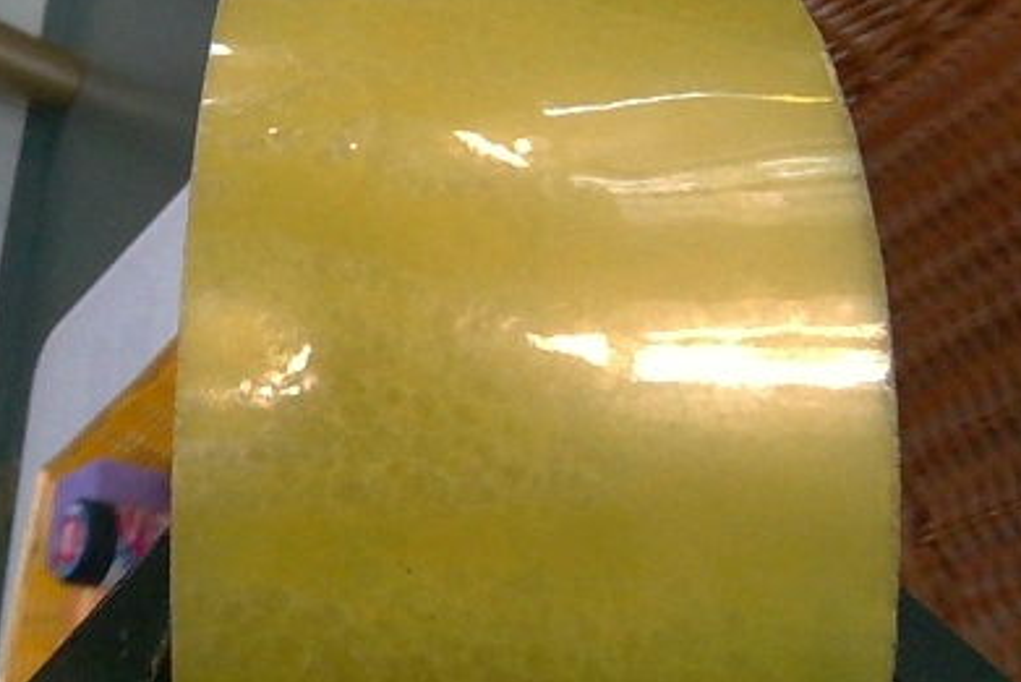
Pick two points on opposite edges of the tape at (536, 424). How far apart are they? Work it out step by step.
True span ≈ 4.8 cm
Edge pixels: (176, 408), (894, 408)
Span in the image = 894 − 176 = 718 px
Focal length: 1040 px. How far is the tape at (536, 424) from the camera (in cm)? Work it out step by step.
Depth = focal length × true span / span in the image = 1040 × 4.8 / 718 = 7.0 cm
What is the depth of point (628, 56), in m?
0.077
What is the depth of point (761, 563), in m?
0.068
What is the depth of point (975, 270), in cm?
28.5
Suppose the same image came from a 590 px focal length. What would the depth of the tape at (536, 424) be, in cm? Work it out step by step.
Depth = focal length × true span / span in the image = 590 × 4.8 / 718 = 3.9 cm
